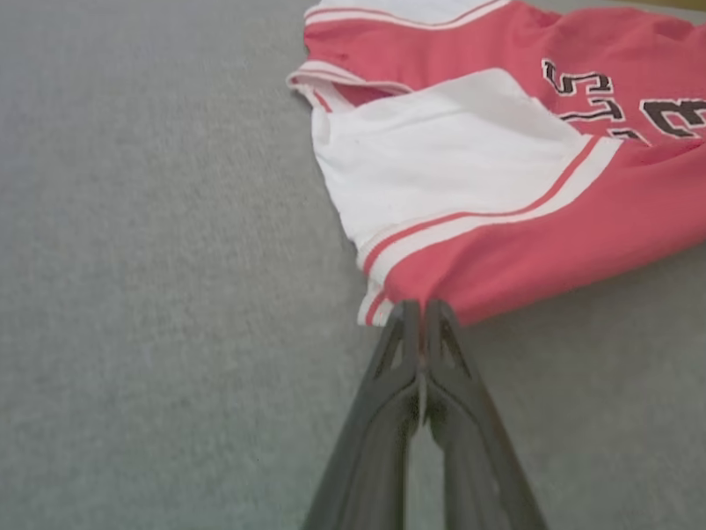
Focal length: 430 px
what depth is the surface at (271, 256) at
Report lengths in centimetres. 17.3
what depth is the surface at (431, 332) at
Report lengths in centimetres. 8.8
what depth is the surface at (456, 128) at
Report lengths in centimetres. 20.2
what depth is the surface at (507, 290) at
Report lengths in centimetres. 13.4
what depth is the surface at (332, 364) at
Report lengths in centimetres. 14.9
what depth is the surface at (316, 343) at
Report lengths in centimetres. 15.3
